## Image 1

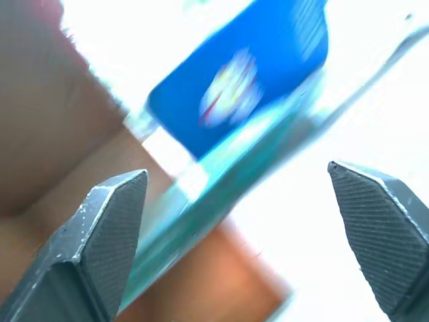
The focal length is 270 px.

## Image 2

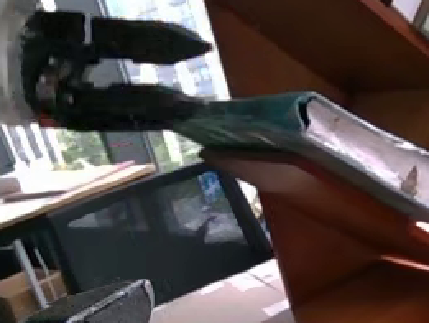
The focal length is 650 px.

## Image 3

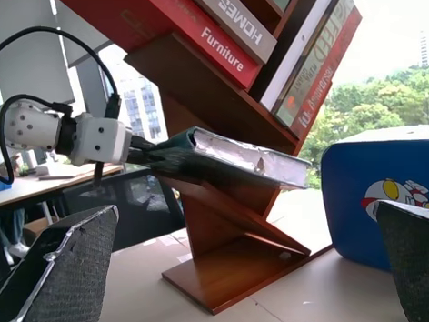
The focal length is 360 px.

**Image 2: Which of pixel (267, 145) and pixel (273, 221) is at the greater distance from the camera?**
Pixel (273, 221).

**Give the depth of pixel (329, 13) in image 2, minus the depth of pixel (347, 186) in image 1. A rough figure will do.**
345 millimetres.

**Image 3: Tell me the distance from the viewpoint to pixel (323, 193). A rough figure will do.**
453 millimetres.

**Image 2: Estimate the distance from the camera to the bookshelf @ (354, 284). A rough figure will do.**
549 millimetres.

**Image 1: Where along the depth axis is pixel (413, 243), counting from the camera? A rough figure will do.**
62 millimetres.

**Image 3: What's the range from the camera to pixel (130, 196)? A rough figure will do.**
1008 millimetres.

